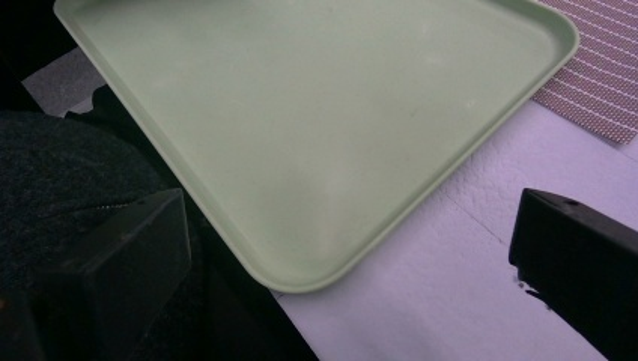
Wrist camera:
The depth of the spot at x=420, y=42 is 24.2 centimeters.
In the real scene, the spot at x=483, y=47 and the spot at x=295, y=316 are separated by 22.0 centimeters, point to point.
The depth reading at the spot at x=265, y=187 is 20.0 centimeters.
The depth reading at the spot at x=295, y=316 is 16.4 centimeters.
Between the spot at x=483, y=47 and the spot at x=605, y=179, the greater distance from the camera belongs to the spot at x=483, y=47.
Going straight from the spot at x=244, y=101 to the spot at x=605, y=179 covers 22.7 centimeters.
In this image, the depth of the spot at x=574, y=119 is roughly 19.9 centimeters.
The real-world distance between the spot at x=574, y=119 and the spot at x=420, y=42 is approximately 11.2 centimeters.
